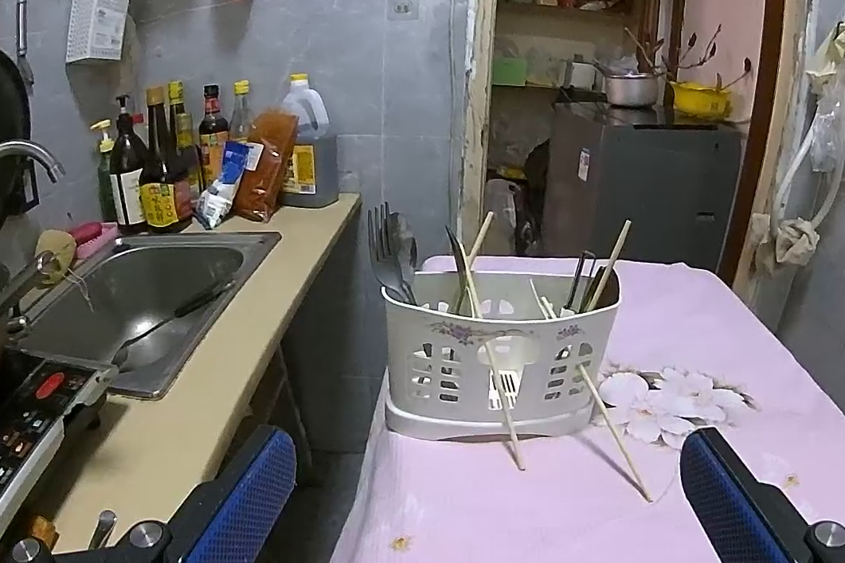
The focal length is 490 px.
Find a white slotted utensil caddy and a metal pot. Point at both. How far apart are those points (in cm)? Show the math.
White slotted utensil caddy: at (445, 395), depth: about 38.5 cm
Metal pot: at (626, 90), depth: about 154.5 cm
Difference across the image: about 93.7 cm
Depth difference = 154.5 - 38.5 = 116.0 cm
Straight-line distance = sqrt(difference across the image^2 + depth difference^2) = sqrt(93.7^2 + 116.0^2) = 149.1 cm
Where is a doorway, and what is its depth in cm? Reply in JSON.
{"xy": [675, 10], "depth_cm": 174.9}
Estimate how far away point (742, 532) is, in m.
0.073
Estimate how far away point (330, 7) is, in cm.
78.6
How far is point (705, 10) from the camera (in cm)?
152.6
